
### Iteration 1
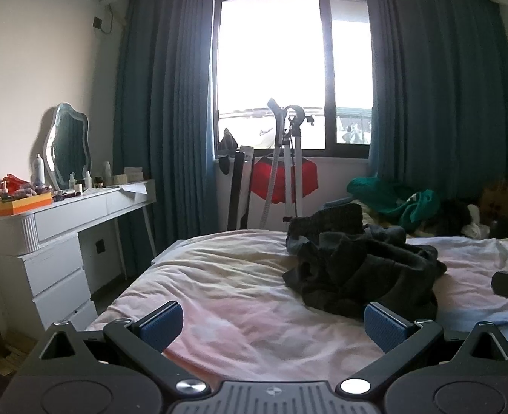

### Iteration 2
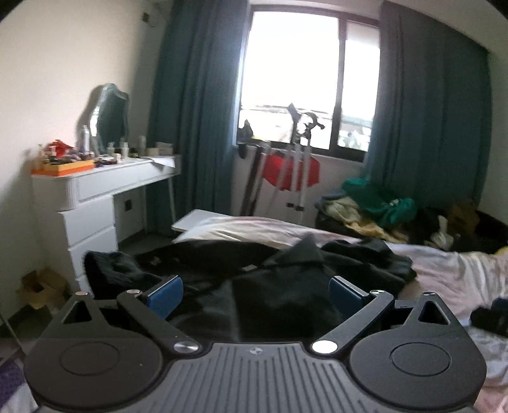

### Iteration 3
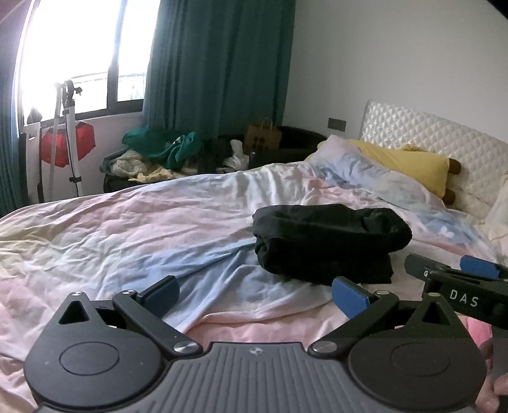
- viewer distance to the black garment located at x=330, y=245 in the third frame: 1.4 feet
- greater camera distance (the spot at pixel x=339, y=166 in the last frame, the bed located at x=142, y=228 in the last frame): the spot at pixel x=339, y=166 in the last frame
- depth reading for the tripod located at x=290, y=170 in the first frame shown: 4.7 feet
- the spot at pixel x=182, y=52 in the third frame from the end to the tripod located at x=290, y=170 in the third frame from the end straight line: 4.1 feet
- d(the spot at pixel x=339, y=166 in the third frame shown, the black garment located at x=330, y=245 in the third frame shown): 2.6 feet
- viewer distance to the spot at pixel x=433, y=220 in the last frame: 2.4 feet
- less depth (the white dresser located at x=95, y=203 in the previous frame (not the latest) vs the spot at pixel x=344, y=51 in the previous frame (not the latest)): the white dresser located at x=95, y=203 in the previous frame (not the latest)
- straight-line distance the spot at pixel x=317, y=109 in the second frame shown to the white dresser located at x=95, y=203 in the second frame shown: 5.9 feet
